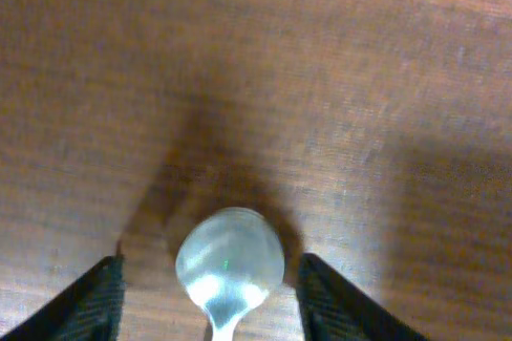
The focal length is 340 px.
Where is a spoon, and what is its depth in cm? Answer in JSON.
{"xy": [229, 263], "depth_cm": 8.8}
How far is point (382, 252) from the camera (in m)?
0.097
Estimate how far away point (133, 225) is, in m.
0.097
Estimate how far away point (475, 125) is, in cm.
9.1
